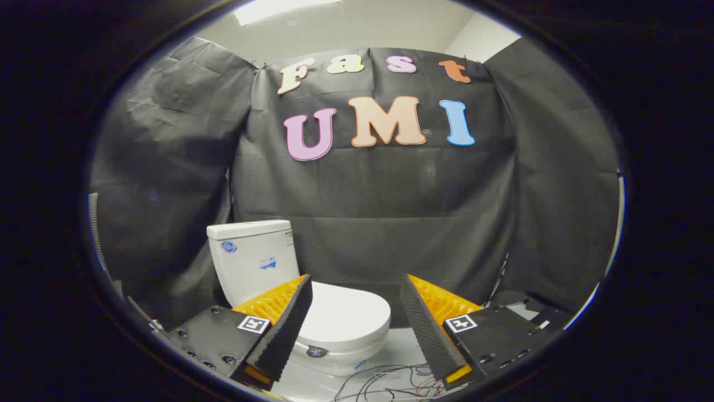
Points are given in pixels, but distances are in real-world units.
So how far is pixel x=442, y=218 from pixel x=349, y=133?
Close to 23.9 inches.
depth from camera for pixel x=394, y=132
Pixel x=394, y=132 sits about 28.8 inches away.
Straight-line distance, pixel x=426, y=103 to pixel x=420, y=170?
Close to 15.2 inches.
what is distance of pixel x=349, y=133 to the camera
I'd say 30.3 inches.
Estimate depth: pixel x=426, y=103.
Pixel x=426, y=103 sits about 27.0 inches away.
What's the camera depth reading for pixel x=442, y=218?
29.7 inches.
